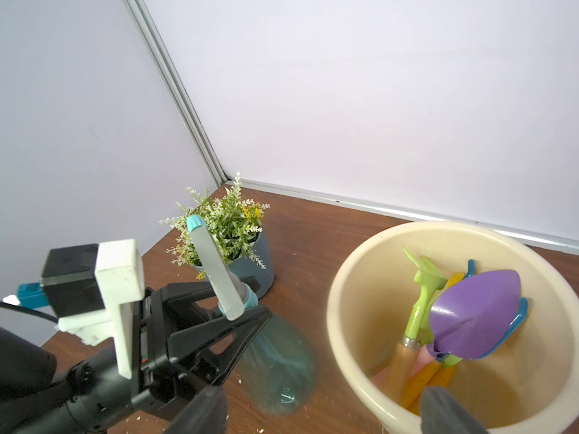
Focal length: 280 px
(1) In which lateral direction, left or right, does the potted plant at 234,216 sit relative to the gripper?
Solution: left
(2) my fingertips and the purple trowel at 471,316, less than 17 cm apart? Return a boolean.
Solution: false
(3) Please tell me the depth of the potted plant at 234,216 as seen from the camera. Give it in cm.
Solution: 46.1 cm
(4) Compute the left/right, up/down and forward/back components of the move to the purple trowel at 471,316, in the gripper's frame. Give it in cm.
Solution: 16.4 cm right, 10.8 cm down, 17.0 cm forward
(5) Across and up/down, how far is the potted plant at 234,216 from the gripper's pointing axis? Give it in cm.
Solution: 12.7 cm left, 8.4 cm down
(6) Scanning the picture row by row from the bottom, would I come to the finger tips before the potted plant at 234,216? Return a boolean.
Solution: true
